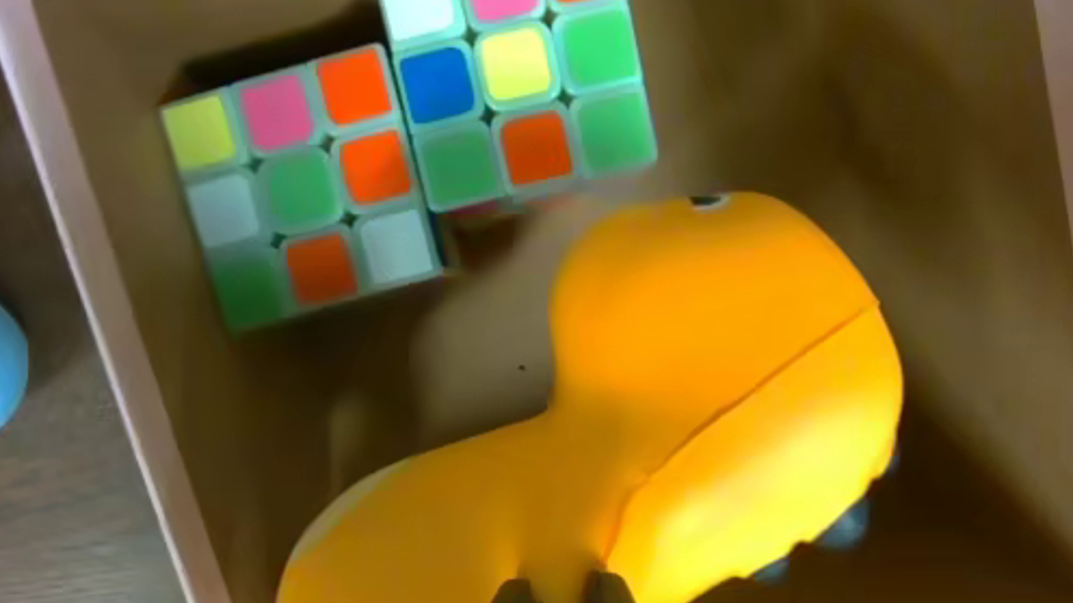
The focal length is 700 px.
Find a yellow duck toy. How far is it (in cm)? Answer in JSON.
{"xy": [708, 444], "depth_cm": 11.0}
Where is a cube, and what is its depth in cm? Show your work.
Pixel: (457, 158)
Endpoints: (450, 128), (468, 206)
Apparent size = √((468 - 450)² + (206 - 128)²) = 80 px
Actual size ≈ 1.9 cm
Distance from the camera = focal length · actual size / apparent size = 700 · 1.9 / 80 = 16.6 cm
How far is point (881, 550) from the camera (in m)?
0.201
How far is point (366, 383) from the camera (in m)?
0.232
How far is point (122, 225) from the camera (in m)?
0.139
